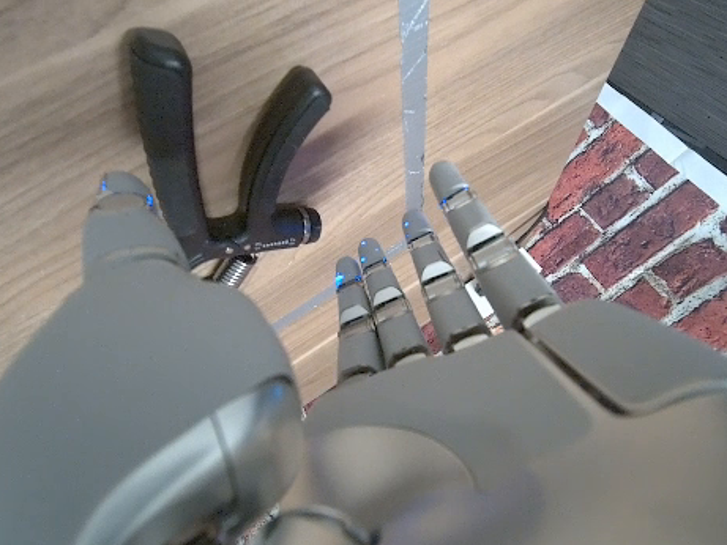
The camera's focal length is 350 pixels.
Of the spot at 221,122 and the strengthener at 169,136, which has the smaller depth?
Looks like the strengthener at 169,136.
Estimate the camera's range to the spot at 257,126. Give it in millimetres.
About 183mm.
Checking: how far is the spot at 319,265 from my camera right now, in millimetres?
About 301mm from the camera.
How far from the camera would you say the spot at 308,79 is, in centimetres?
I'd estimate 16.7cm.
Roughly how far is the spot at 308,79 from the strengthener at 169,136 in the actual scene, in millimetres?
Best guess: 66mm.
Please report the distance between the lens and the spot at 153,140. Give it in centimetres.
Estimated at 14.5cm.
